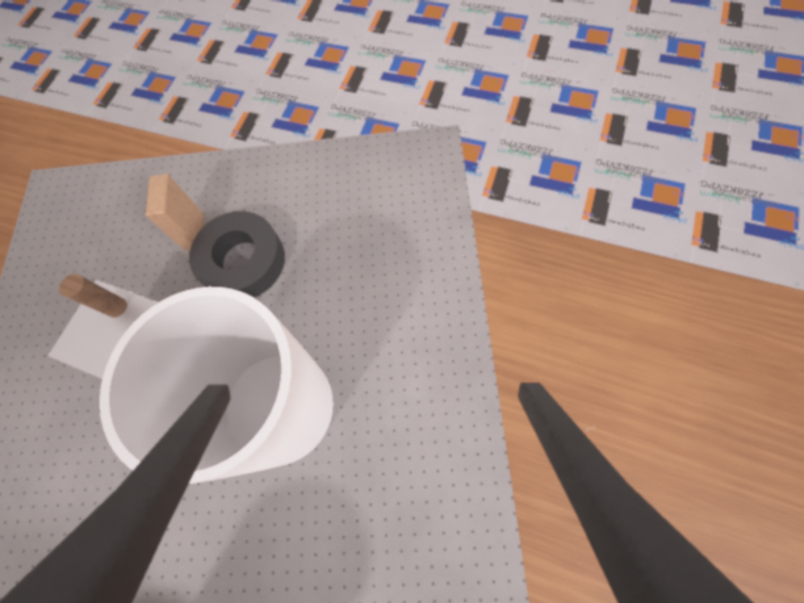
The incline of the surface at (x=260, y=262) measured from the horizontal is 0 deg.
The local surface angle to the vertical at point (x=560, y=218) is 90 deg.
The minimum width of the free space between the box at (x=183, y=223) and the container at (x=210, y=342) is 10.2 centimetres.
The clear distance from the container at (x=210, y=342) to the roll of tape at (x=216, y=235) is 4.5 centimetres.
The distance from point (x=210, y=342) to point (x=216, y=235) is 10.5 centimetres.
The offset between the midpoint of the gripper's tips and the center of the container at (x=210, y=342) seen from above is 8.3 centimetres.
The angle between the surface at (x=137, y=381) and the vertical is 1 deg.
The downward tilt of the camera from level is 69 deg.
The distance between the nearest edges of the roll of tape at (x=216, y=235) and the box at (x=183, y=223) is 0.4 centimetres.
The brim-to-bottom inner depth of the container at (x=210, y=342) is 10.2 centimetres.
